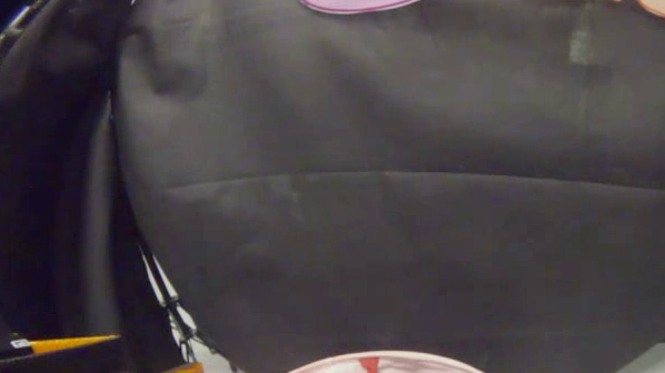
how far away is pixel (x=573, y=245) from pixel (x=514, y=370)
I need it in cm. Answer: 44.7
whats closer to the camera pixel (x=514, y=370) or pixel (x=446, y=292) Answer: pixel (x=446, y=292)
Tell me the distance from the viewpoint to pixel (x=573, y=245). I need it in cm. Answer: 50.9
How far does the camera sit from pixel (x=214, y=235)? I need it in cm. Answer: 60.9
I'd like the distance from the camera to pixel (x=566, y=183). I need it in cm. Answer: 47.9
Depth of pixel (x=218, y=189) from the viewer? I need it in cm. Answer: 58.8
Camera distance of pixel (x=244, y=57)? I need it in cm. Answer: 54.7
